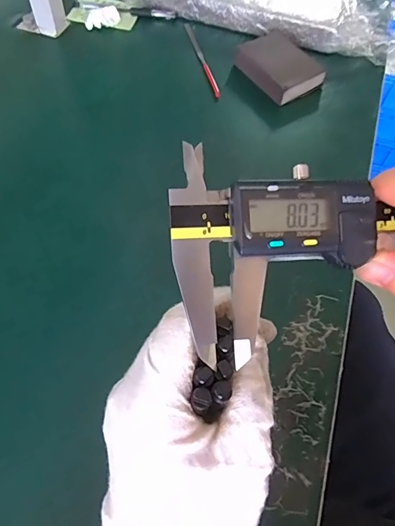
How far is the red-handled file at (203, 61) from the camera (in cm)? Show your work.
Edge pixels: (185, 23), (219, 98)
Actual size ≈ 10.8 cm
Size in the image = √((219 - 185)² + (98 - 23)²) = 82 px
Focal length ≈ 410 px
Distance = focal length × actual size / size in the image = 410 × 10.8 / 82 = 54.0 cm
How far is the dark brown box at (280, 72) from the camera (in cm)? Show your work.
Edge pixels: (250, 40), (308, 92)
Actual size ≈ 9.8 cm
Size in the image = √((308 - 250)² + (92 - 40)²) = 78 px
Distance = focal length × actual size / size in the image = 410 × 9.8 / 78 = 51.5 cm
